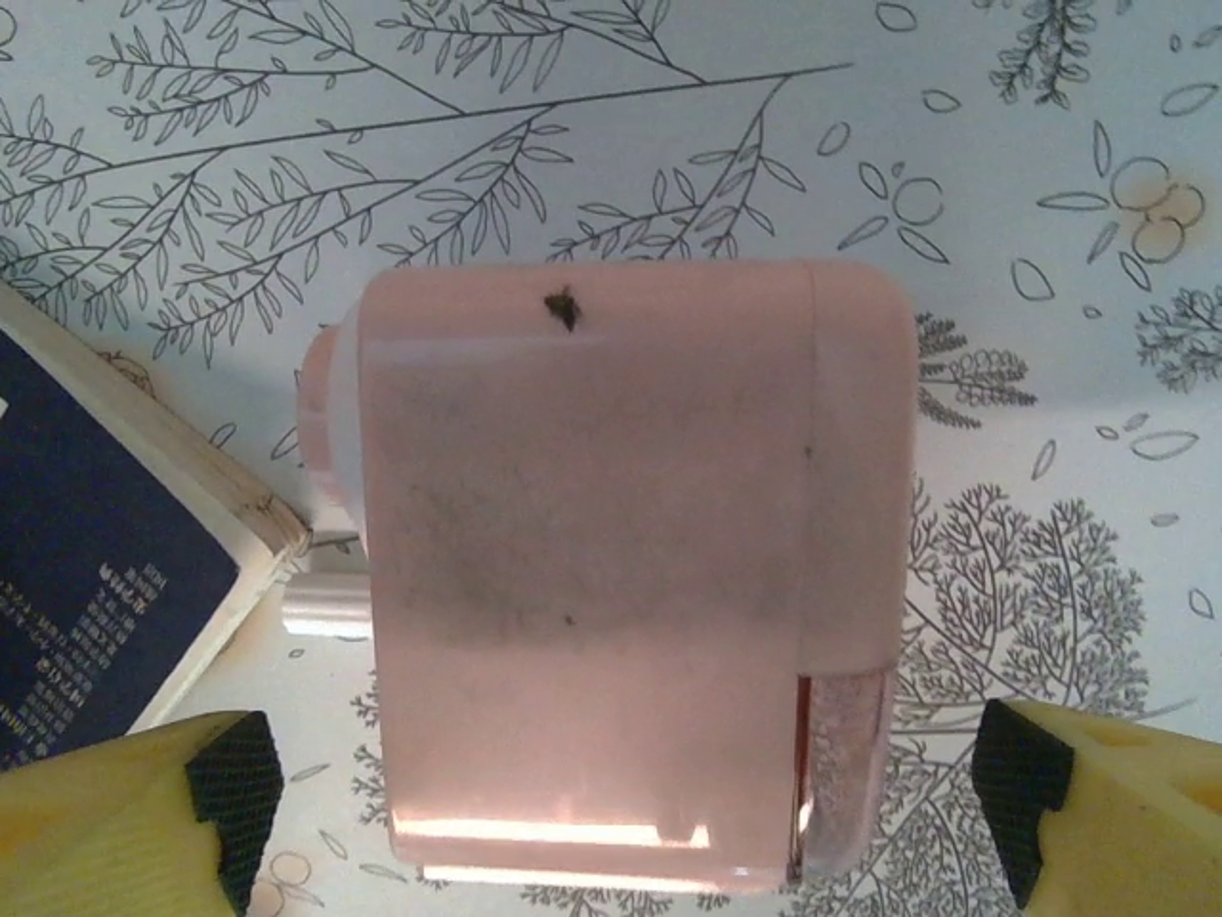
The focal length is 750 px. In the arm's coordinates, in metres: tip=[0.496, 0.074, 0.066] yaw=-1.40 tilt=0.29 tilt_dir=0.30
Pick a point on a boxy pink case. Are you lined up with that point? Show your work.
Boxy pink case: at (631, 516)
Going straight down, the gripper lands at: (626, 742)
Offset right in the image ≈ 0.001 m
Offset up in the image ≈ 0.030 m
Image right, in the arm's axes = (cos(yaw), sin(yaw)) = (cos(-1.40), sin(-1.40)) = (0.170, -0.985)
Image up, in the arm's axes = (-sin(yaw), cos(yaw)) = (0.985, 0.170)
Move = offset right · image right + offset up · image up = 0.001 · (0.170, -0.985) + 0.030 · (0.985, 0.170) = (0.030, 0.004) m
New position = tip + move = (0.496, 0.074) + (0.030, 0.004) = (0.526, 0.078) m
Distance to move = √(0.030² + 0.004²) = 0.030 m
Lined up (within 0.02 m)? 0.030 ≥ 0.02, so no
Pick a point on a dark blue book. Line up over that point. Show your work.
Dark blue book: at (142, 543)
Going straight down, the gripper lands at: (626, 742)
Offset right in the image ≈ -0.080 m
Offset up in the image ≈ 0.018 m
Image right, in the arm's axes = (cos(yaw), sin(yaw)) = (cos(-1.40), sin(-1.40)) = (0.170, -0.985)
Image up, in the arm's axes = (-sin(yaw), cos(yaw)) = (0.985, 0.170)
Move = offset right · image right + offset up · image up = -0.080 · (0.170, -0.985) + 0.018 · (0.985, 0.170) = (0.004, 0.082) m
New position = tip + move = (0.496, 0.074) + (0.004, 0.082) = (0.500, 0.156) m
Distance to move = √(0.004² + 0.082²) = 0.082 m
Lined up before the move (within 0.02 m)? 0.082 ≥ 0.02, so no
